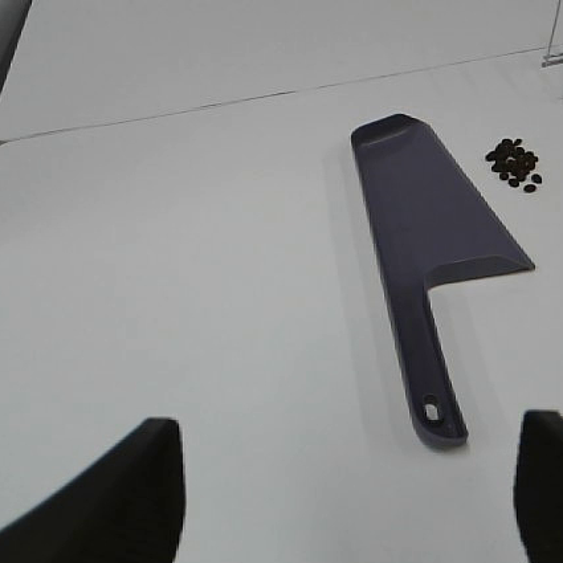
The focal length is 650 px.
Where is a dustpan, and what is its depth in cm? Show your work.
Position in the image: (435, 245)
Edge pixels: (384, 290), (529, 258)
Apparent span = √((529 − 384)² + (290 − 258)²) = 148 px
True span ≈ 11.5 cm
Distance from the camera = focal length × true span ÷ apparent span = 650 × 11.5 ÷ 148 = 50.5 cm
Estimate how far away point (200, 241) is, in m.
0.545
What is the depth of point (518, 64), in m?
0.685
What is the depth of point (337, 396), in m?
0.435
